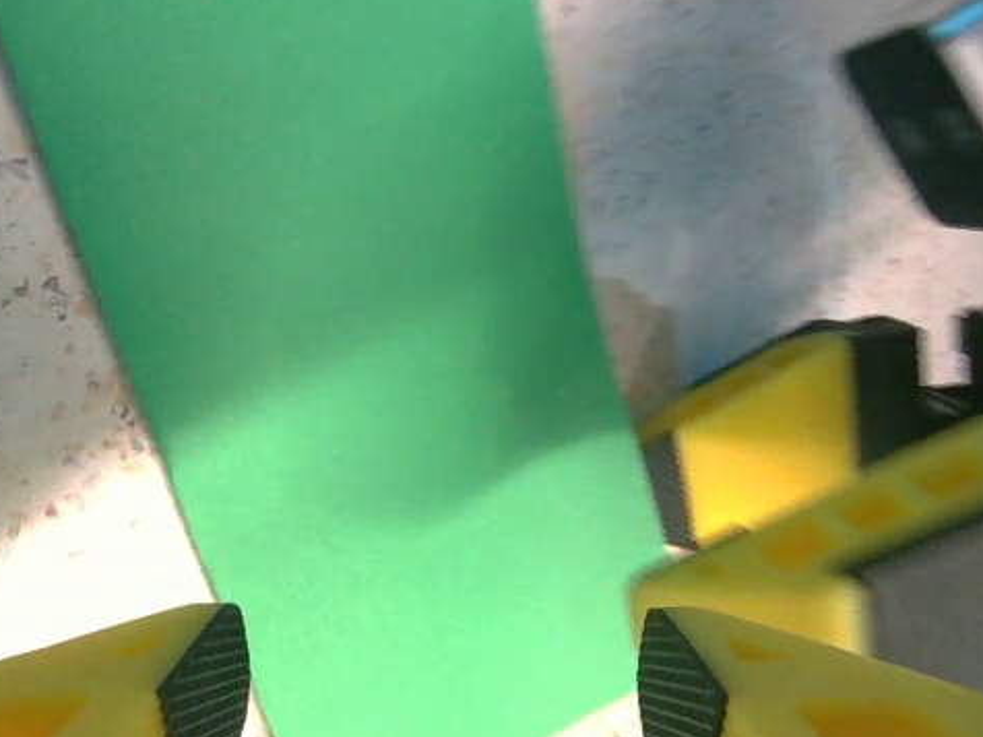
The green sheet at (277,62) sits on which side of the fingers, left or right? Should be left.
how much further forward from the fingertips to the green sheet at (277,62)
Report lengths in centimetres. 6 cm ahead.
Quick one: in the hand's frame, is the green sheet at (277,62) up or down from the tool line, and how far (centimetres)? Target offset 6 cm up.
